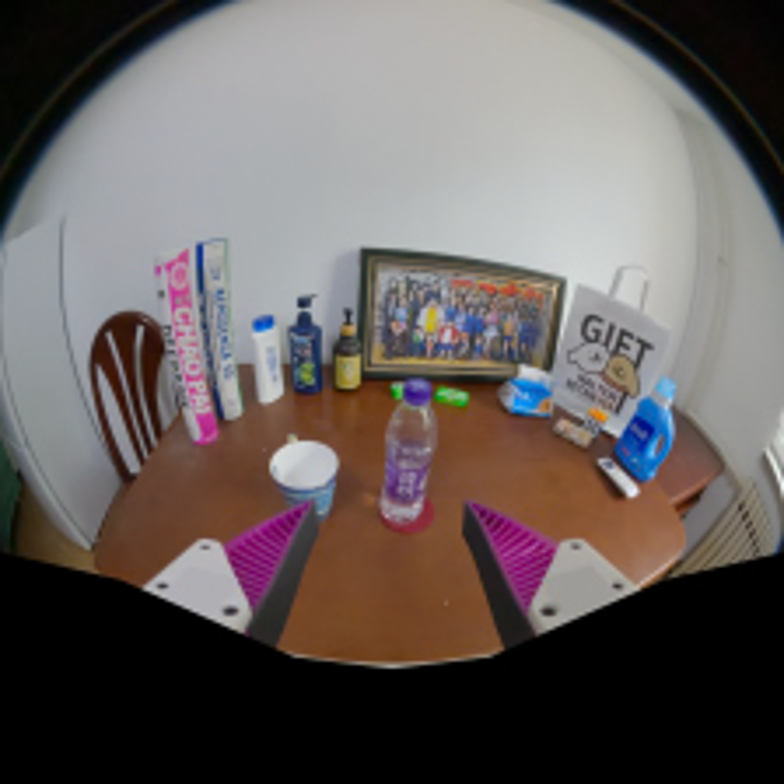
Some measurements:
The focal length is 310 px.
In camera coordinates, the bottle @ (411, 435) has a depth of 35.7cm.
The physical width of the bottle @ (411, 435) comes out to 5.6cm.
